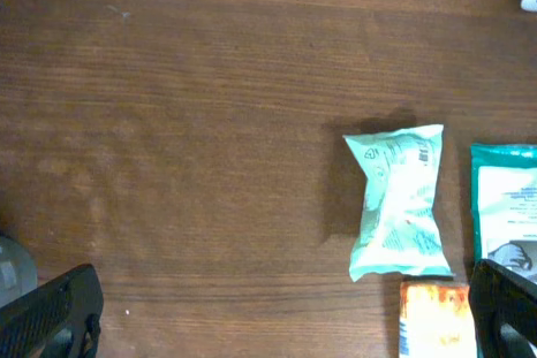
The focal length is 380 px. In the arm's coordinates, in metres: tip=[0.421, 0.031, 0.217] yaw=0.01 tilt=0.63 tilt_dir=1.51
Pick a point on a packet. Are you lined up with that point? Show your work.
Packet: at (398, 155)
Going straight down, the gripper lands at: (273, 236)
Error right in the picture ~ 0.097 m
Error up in the picture ~ 0.064 m
Picture right, in the arm's axes = (cos(yaw), sin(yaw)) = (cos(0.01), sin(0.01)) = (1.000, 0.010)
Picture up, in the arm's axes = (-sin(yaw), cos(yaw)) = (-0.010, 1.000)
Move = error right * picture right + error up * picture up = 0.097 * (1.000, 0.010) + 0.064 * (-0.010, 1.000) = (0.096, 0.065) m
New position = tip + move = (0.421, 0.031) + (0.096, 0.065) = (0.517, 0.096) m
Distance to move = sqrt(0.096**2 + 0.065**2) = 0.116 m
Lined up (within 0.02 m)? 0.116 >= 0.02, so no
